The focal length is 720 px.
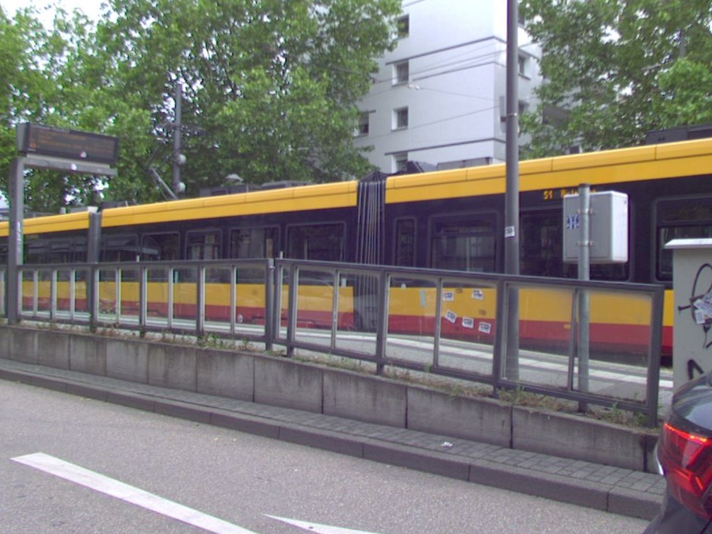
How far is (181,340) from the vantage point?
29.3 feet

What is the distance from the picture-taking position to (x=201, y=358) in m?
7.88

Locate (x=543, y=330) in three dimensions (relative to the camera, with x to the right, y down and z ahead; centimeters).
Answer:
(304, 99, 1153)

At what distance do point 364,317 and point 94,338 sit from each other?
19.8 feet

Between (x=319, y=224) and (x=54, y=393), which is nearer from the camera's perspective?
(x=54, y=393)

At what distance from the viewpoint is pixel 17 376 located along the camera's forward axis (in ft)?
32.5

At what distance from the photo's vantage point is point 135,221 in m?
20.1

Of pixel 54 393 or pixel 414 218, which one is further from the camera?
pixel 414 218

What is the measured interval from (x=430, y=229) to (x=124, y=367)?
6.23m

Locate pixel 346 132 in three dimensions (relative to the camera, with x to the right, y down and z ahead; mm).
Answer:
(-493, -7073, 38669)

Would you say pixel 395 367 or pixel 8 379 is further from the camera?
pixel 8 379

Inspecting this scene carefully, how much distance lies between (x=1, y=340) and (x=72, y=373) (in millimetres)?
2359

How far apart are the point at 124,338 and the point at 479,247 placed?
8.06 m

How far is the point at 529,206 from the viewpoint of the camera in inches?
466

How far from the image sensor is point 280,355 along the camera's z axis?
716 centimetres

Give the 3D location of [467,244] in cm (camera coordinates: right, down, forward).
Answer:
(244, -48, 1547)

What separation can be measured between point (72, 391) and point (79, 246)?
14.8 meters

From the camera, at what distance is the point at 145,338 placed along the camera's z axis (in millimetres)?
8831

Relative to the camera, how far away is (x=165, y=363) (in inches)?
329

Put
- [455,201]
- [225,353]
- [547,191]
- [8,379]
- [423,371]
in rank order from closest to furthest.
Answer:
[423,371]
[225,353]
[8,379]
[547,191]
[455,201]

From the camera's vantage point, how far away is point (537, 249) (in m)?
14.4

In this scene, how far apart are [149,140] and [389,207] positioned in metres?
28.0

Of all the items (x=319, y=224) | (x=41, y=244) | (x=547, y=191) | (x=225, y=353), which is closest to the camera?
(x=225, y=353)
